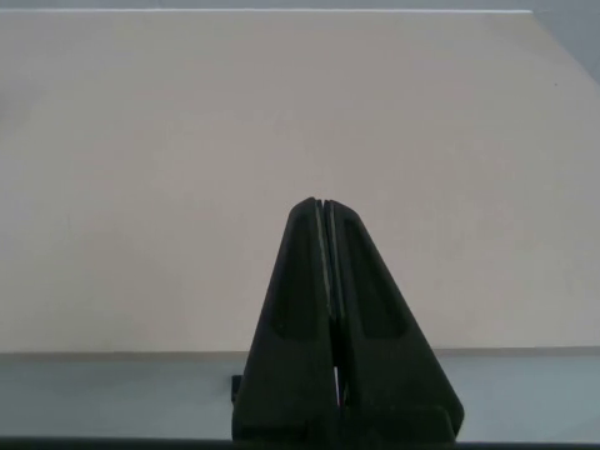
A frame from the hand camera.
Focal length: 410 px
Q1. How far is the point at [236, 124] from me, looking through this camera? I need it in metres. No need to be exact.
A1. 0.47

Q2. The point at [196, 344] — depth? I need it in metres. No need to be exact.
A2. 0.30

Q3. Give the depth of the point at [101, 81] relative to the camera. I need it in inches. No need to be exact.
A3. 21

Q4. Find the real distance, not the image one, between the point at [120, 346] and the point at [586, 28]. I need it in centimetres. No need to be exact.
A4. 83

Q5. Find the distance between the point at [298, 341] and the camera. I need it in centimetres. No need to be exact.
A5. 7

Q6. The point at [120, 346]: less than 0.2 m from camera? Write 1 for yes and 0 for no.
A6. 0

